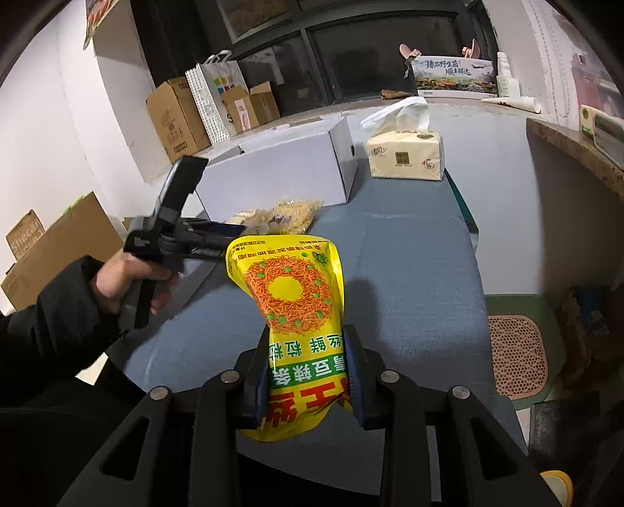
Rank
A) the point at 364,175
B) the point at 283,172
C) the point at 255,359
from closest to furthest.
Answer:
the point at 255,359 < the point at 283,172 < the point at 364,175

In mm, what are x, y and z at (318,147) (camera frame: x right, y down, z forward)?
(15, -177, 315)

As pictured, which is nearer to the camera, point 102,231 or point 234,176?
point 234,176

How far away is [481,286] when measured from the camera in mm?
187

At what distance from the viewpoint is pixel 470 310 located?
17.1cm

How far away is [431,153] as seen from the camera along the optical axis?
32.3 centimetres

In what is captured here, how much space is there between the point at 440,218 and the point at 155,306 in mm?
373

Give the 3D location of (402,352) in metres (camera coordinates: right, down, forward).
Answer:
(0.073, 0.063, 0.168)

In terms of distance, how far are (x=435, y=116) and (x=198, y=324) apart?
1.963 feet

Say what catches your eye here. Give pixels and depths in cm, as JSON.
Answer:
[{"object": "big yellow snack pouch", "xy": [293, 296], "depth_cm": 11.8}, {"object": "tissue pack", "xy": [406, 156], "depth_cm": 35.2}]

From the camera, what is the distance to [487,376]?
126mm

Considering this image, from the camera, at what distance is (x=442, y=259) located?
22.4cm

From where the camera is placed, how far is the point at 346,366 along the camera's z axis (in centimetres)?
9.9

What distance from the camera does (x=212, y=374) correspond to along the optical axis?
0.197 m

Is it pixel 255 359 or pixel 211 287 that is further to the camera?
pixel 211 287

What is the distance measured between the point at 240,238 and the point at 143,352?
23.4 centimetres

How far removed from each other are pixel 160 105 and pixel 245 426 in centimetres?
123.3

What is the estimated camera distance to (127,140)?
729mm
